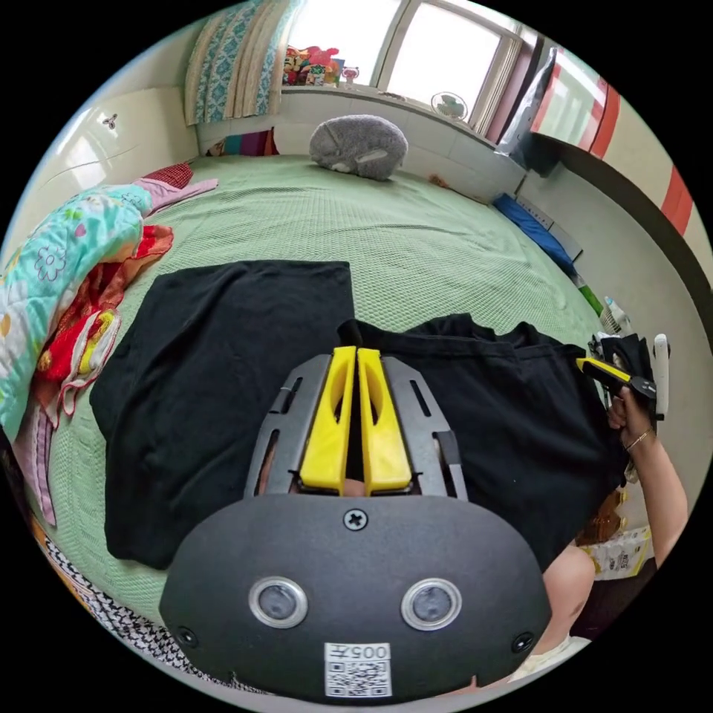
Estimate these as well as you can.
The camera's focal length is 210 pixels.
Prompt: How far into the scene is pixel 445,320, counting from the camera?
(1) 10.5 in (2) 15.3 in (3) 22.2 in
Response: 1

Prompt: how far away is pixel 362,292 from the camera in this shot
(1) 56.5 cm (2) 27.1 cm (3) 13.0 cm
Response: 2

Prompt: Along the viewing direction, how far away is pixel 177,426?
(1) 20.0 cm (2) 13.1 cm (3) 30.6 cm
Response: 2

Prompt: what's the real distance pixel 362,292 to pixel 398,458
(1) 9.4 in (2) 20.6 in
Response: 1

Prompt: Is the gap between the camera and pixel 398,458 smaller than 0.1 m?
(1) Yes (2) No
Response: 1

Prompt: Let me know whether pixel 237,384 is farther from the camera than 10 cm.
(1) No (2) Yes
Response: 2

